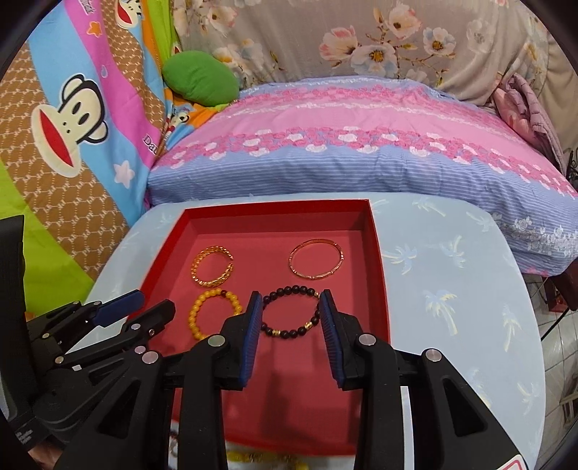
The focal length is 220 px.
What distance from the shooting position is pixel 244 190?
39.9 centimetres

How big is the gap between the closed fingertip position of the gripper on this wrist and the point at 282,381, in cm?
9.2

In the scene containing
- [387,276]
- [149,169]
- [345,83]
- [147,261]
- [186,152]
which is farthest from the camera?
[345,83]

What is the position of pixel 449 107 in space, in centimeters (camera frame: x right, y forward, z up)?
(61.0, 57.6, 52.0)

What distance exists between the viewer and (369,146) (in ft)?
1.169

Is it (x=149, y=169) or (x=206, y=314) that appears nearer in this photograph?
(x=206, y=314)

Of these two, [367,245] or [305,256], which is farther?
[305,256]

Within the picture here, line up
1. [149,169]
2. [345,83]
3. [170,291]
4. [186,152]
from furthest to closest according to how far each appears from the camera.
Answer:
[345,83] → [186,152] → [149,169] → [170,291]

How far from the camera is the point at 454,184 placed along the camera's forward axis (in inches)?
11.73

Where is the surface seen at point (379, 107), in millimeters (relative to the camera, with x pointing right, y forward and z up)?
(259, 527, 393)

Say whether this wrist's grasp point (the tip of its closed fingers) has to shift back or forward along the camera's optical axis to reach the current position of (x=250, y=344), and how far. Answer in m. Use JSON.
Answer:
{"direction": "back", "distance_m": 0.049}

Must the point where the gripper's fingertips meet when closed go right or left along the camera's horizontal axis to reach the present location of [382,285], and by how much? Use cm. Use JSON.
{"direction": "right", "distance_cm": 7.3}

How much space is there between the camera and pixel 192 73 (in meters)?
0.589

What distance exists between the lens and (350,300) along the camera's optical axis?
8.33 inches

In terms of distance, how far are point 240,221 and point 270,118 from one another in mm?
387

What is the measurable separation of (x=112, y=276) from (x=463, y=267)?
51.2cm

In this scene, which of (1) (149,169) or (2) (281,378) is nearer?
(2) (281,378)

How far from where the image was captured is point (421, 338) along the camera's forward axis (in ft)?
0.556

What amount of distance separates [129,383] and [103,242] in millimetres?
400

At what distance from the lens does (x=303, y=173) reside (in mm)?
360

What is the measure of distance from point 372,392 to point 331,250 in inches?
8.29

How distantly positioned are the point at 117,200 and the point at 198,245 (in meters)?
0.234

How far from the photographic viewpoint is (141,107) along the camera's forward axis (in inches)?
15.75

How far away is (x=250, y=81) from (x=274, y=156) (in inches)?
32.41

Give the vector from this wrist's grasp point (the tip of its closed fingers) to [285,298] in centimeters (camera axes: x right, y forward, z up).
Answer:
(-0.6, 9.6, -2.0)

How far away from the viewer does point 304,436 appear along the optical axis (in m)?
0.132

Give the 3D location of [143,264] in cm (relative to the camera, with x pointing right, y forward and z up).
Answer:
(-22.7, 29.4, -3.3)
